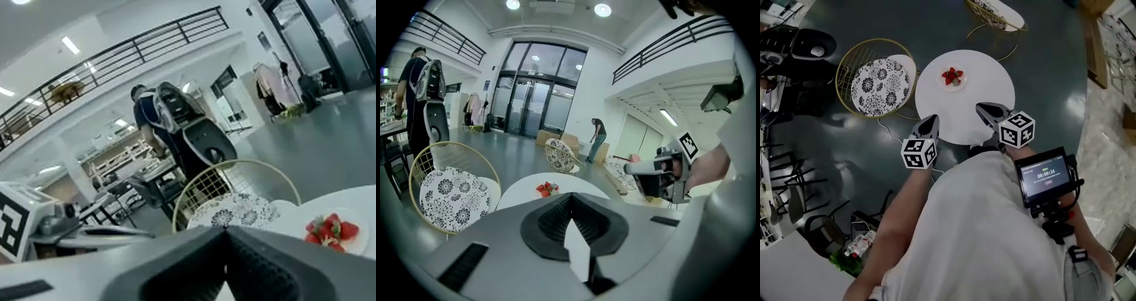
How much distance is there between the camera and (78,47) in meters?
4.24

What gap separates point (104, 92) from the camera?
13.680ft

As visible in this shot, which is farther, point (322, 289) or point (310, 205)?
point (310, 205)

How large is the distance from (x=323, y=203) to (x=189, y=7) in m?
5.82

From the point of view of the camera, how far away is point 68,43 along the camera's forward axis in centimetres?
409.6

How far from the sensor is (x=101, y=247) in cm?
19.6

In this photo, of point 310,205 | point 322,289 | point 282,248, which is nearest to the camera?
point 322,289

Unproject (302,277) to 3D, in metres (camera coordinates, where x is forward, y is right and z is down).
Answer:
(0.053, 0.037, 0.045)

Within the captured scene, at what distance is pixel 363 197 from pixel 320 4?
13.837 feet

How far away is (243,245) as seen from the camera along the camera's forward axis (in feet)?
0.28

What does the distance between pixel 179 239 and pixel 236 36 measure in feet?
16.45

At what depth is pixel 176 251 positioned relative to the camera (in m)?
0.08

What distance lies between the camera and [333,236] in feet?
0.65

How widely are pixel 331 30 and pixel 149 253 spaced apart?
4393 millimetres

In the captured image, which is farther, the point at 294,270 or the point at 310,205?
the point at 310,205

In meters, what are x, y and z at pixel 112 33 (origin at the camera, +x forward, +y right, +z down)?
(4.198, -1.888, -2.701)

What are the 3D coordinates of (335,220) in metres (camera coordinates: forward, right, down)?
(0.215, 0.196, 0.102)

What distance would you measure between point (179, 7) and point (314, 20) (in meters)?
3.41

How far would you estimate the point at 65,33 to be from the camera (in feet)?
13.05

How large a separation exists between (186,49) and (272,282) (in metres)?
4.77

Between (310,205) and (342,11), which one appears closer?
(310,205)

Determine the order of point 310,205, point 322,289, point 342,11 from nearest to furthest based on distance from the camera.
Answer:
point 322,289 < point 310,205 < point 342,11

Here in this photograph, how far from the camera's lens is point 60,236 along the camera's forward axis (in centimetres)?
20.2
